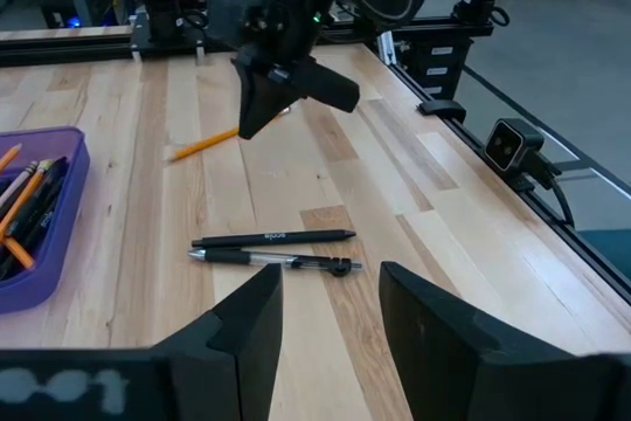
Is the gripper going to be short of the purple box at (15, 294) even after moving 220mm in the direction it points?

No

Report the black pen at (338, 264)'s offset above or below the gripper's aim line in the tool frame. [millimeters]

91 down

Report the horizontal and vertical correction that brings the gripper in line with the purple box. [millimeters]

214 left and 89 down

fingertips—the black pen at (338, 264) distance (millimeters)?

207

